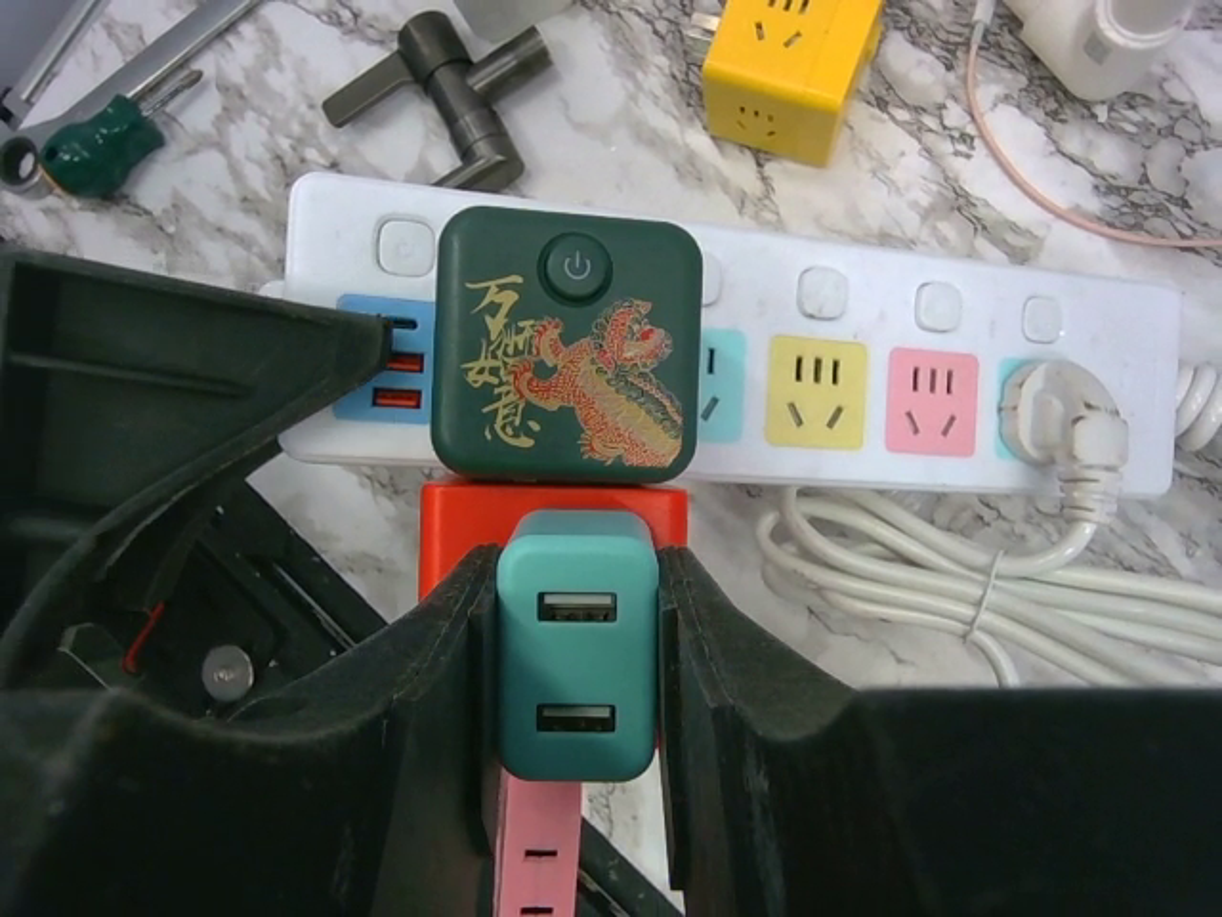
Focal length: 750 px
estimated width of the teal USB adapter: 25 mm.
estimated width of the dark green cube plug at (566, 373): 54 mm.
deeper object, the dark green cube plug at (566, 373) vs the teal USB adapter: The dark green cube plug.
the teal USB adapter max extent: 45 mm.
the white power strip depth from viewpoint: 219 mm.
